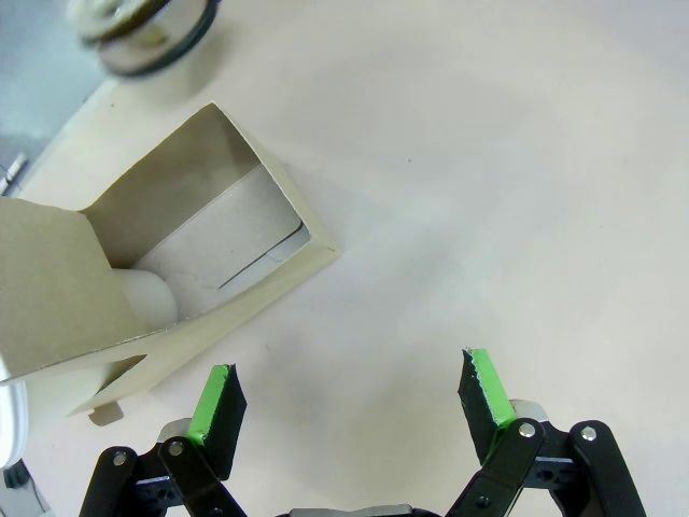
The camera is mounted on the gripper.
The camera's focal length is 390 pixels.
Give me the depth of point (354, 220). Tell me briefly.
Approximately 245mm.
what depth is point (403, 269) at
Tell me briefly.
About 238mm from the camera.
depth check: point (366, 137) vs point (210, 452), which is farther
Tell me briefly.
point (366, 137)
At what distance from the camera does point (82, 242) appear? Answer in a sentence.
It's roughly 160mm from the lens.
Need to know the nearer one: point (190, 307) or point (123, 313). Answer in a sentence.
It's point (123, 313).
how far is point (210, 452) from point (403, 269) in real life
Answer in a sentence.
I'd say 168mm.
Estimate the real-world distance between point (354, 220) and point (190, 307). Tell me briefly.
Estimated: 129mm.
